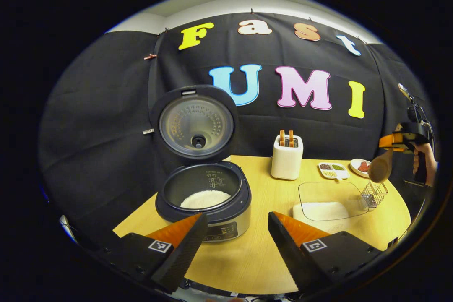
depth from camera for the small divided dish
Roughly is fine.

approximately 21 inches

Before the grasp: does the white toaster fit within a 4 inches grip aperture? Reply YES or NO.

NO

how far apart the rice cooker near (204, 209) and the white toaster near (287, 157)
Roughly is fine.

approximately 15 inches

